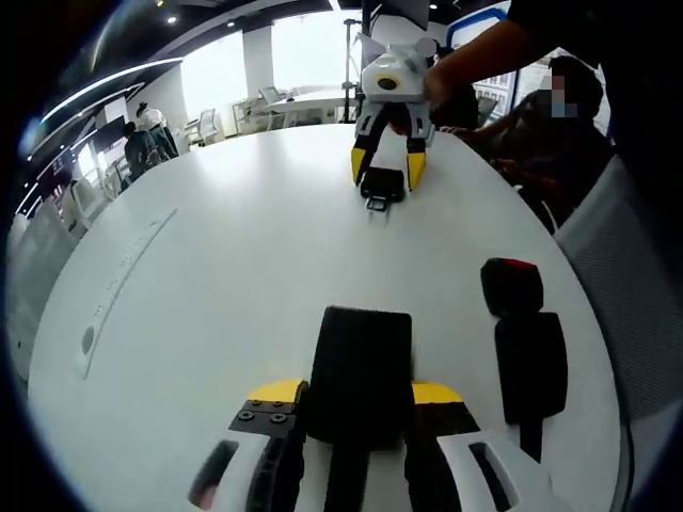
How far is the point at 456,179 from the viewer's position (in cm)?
31.2

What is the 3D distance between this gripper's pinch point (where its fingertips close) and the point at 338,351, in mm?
26

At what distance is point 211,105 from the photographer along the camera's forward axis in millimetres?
2982

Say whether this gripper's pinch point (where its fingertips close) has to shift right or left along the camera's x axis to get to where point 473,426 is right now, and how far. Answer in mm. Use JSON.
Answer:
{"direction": "right", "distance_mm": 41}

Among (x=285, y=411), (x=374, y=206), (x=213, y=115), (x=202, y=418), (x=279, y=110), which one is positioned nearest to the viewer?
(x=285, y=411)

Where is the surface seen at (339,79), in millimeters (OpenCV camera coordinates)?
(-203, -3382, 2867)

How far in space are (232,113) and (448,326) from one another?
5.136m

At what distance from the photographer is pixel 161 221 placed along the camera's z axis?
0.871 feet

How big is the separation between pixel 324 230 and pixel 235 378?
15.9 centimetres

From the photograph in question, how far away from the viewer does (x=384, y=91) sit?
0.212m

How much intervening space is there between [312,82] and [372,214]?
4.290 m

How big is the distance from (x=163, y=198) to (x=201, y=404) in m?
0.425

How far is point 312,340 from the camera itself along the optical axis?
0.490 feet

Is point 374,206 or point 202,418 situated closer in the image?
point 202,418

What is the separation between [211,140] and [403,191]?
454.4 cm

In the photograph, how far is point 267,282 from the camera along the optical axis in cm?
18.3

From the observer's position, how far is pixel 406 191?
277 mm

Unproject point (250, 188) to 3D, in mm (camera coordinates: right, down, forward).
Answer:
(-153, -128, 300)

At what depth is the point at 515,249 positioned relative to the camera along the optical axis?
209mm

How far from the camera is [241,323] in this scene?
0.157m

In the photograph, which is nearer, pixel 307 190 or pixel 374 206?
pixel 374 206

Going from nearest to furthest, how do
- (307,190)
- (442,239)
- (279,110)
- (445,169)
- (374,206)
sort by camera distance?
1. (442,239)
2. (374,206)
3. (307,190)
4. (445,169)
5. (279,110)

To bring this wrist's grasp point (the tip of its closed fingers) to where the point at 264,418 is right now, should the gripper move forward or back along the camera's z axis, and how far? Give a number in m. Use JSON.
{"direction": "back", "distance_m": 0.048}

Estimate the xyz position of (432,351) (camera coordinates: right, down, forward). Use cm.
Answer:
(5.6, 5.4, 14.2)

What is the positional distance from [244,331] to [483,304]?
0.191 metres

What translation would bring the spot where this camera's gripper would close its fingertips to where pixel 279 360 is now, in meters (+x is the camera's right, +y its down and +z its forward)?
(-0.052, 0.000, 0.024)
